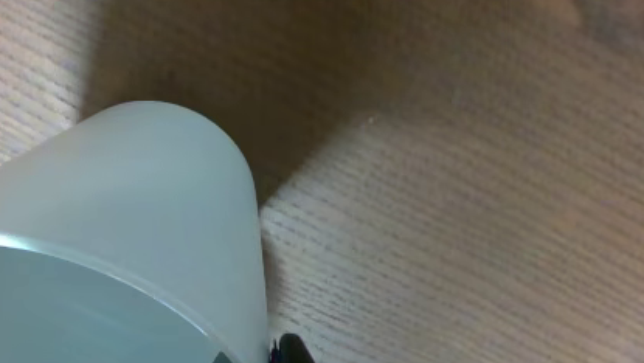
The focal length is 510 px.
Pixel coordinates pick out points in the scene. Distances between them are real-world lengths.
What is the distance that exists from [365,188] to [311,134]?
24mm

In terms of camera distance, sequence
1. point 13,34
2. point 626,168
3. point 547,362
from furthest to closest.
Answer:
1. point 547,362
2. point 626,168
3. point 13,34

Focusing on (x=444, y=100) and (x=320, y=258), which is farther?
(x=320, y=258)

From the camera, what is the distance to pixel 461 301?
17.4 centimetres

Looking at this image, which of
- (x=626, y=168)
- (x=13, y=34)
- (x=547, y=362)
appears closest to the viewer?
(x=13, y=34)

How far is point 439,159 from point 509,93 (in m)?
0.025

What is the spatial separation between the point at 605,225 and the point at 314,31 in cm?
10.5

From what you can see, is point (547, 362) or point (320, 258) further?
point (547, 362)

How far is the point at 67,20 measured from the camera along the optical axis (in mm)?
127

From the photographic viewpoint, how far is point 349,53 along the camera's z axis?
135mm

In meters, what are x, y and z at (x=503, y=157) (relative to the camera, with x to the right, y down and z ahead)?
(0.050, -0.007, 0.150)

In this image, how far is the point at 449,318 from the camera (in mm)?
177

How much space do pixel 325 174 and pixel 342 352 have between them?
0.072 meters

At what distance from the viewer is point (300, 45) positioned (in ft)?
0.437

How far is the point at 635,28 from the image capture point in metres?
0.134

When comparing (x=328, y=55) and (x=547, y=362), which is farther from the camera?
(x=547, y=362)

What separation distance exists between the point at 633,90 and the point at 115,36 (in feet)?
0.451

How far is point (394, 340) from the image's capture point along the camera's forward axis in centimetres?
18.1

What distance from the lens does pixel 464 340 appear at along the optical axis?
0.596 ft

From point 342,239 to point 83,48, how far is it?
0.095m

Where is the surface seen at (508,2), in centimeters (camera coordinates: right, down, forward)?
(4.5, -4.4, 13.0)

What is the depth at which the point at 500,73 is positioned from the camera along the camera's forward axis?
13.9 centimetres

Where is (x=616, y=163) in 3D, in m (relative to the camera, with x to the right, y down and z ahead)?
(0.081, -0.005, 0.152)
